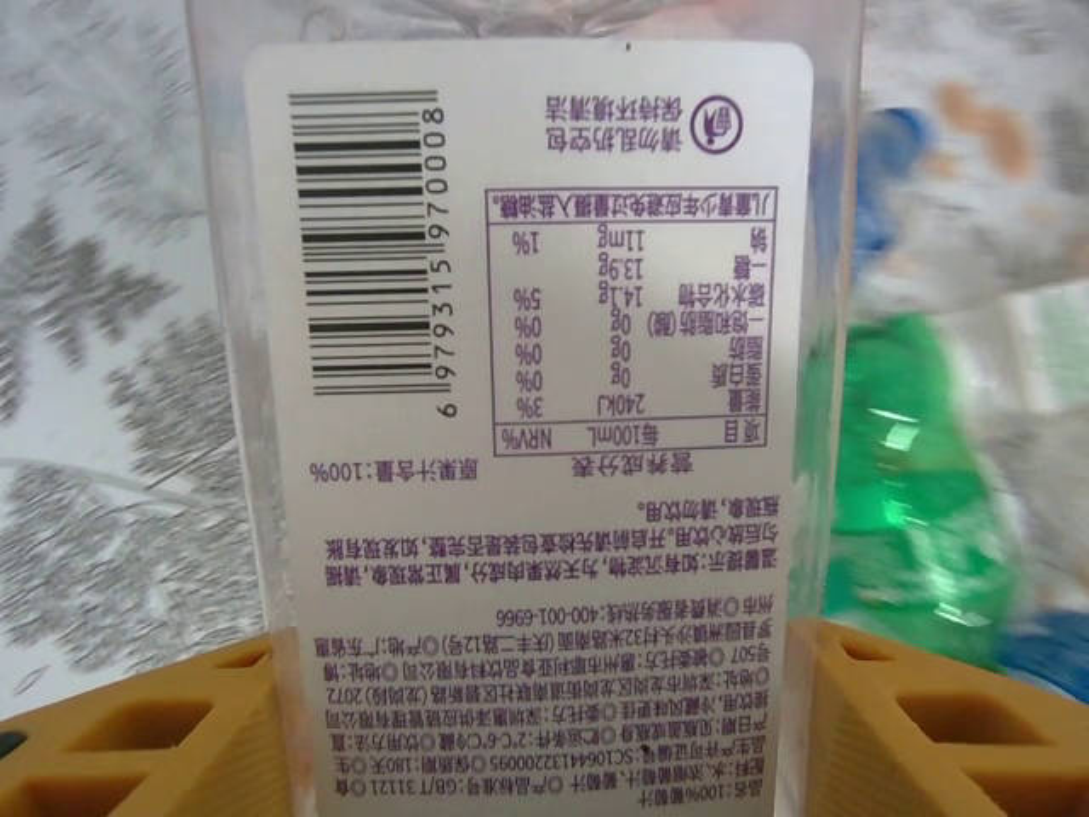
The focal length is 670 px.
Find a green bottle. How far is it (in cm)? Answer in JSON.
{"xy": [924, 565], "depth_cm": 22.7}
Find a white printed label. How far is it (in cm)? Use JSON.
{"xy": [531, 242], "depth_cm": 6.0}
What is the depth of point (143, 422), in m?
0.187
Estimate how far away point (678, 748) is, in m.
0.070
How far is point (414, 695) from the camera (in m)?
0.067
